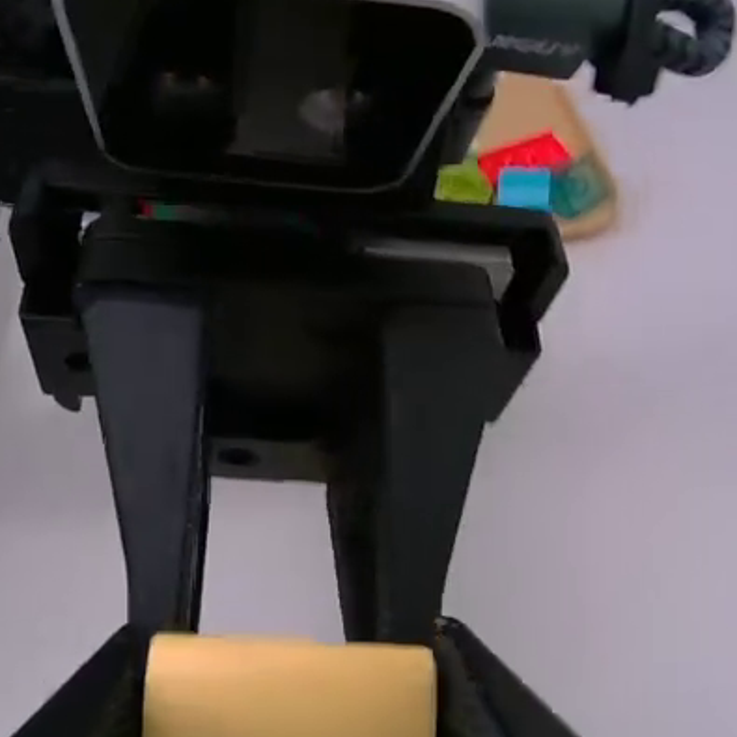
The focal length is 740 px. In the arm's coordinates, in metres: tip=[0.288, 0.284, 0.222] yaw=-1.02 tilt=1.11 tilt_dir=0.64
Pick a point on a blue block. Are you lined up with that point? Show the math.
Blue block: at (527, 187)
Where the gripper would land if lowered vertically: (291, 661)
Offset right in the picture ≈ 0.115 m
Offset up in the picture ≈ 0.359 m
Picture right, in the arm's axes = (cos(yaw), sin(yaw)) = (cos(-1.02), sin(-1.02)) = (0.523, -0.852)
Picture up, in the arm's axes = (-sin(yaw), cos(yaw)) = (0.852, 0.523)
Move = offset right × picture right + offset up × picture up = 0.115 × (0.523, -0.852) + 0.359 × (0.852, 0.523) = (0.366, 0.090) m
Target = tip + move = (0.288, 0.284) + (0.366, 0.090) = (0.654, 0.374) m
Distance to move = √(0.366² + 0.090²) = 0.377 m
Lined up (within 0.02 m)? 0.377 ≥ 0.02, so no
